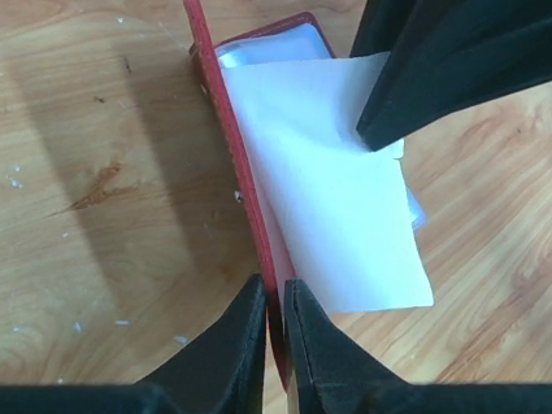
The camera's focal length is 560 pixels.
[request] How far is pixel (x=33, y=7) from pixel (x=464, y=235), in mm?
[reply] about 229 millimeters
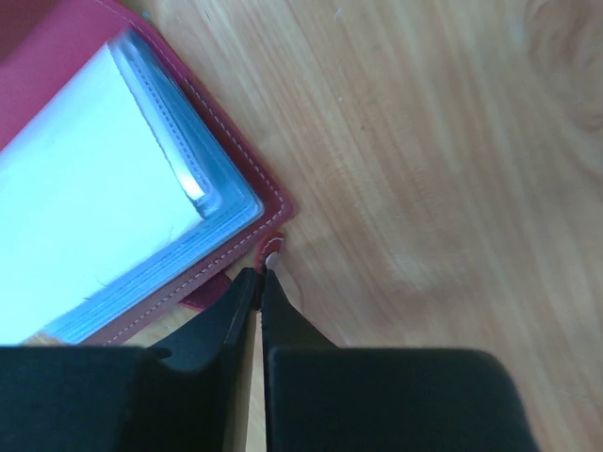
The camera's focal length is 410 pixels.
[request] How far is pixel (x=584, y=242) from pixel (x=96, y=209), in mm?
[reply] about 158 millimeters
